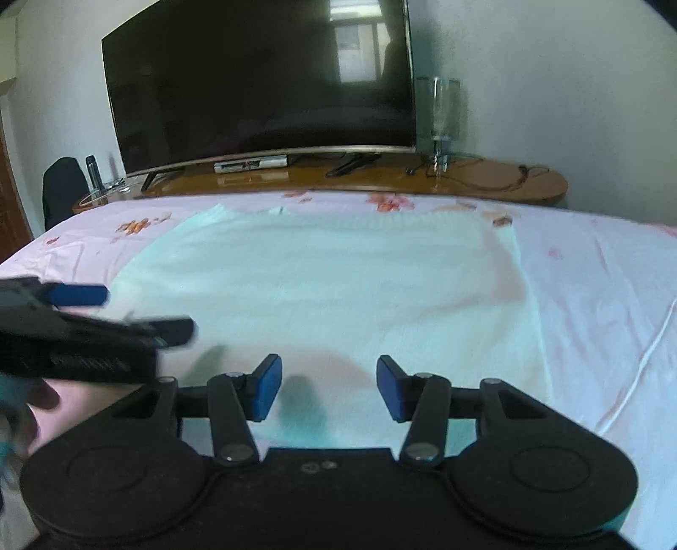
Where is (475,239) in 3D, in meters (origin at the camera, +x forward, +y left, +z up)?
(0.305, -0.150, 0.054)

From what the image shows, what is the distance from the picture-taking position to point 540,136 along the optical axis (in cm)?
81.7

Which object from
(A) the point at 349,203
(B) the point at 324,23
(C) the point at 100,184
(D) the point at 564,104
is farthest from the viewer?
(C) the point at 100,184

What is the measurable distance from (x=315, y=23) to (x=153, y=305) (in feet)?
2.729

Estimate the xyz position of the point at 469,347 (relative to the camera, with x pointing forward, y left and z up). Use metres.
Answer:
(0.191, -0.089, -0.037)

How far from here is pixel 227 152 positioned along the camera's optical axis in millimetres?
938

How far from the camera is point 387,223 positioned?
35.0cm

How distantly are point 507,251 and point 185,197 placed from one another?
532 millimetres

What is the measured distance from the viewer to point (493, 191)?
0.671 metres

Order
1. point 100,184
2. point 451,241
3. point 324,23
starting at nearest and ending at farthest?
1. point 451,241
2. point 324,23
3. point 100,184

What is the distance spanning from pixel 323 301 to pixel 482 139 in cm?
99.4

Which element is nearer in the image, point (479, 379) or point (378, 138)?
point (479, 379)

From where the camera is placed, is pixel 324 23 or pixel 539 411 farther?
pixel 324 23

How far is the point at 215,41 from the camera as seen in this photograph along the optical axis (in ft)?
2.303

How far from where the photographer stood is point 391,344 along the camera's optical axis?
0.201 m

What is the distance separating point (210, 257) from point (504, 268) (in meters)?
0.296

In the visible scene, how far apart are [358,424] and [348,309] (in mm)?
96

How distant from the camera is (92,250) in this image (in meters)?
0.382

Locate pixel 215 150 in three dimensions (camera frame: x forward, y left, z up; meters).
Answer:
(0.941, 0.396, 0.474)

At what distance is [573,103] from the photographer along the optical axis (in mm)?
698

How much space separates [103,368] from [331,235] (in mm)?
262

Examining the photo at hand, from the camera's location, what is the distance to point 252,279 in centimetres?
27.7

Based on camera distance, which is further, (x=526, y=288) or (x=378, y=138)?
(x=378, y=138)
